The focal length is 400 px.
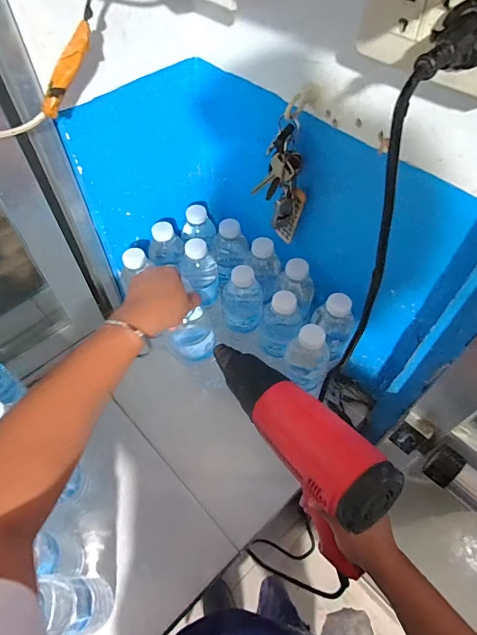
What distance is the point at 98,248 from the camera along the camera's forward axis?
1.973 feet

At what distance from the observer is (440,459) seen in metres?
0.43

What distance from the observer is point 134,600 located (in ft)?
1.66

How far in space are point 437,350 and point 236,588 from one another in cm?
113.2

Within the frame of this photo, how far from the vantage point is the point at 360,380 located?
25.83 inches

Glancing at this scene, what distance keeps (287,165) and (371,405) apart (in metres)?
0.41

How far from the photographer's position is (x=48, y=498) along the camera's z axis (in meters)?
0.30

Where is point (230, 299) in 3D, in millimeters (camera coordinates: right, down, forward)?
(-12, -26, 602)

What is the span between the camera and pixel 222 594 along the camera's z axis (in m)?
1.20

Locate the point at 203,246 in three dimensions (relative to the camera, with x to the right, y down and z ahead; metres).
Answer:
(-0.051, -0.102, 0.577)

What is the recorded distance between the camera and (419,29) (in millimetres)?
264

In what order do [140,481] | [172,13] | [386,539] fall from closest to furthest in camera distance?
[386,539], [172,13], [140,481]

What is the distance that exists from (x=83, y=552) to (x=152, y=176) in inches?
20.98

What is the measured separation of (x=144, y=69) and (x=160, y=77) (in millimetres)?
41

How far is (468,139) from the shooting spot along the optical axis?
0.33 metres

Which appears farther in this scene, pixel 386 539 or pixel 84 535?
pixel 84 535

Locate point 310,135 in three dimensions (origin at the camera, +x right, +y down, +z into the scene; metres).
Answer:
(0.079, -0.200, 0.444)

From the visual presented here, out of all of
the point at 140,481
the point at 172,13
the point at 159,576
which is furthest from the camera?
the point at 140,481

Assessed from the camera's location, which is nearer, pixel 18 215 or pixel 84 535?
pixel 18 215

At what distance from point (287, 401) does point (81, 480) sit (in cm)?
35.7

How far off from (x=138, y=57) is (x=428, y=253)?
384 mm

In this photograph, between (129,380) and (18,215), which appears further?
(129,380)

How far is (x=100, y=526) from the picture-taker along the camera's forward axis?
56.0 centimetres
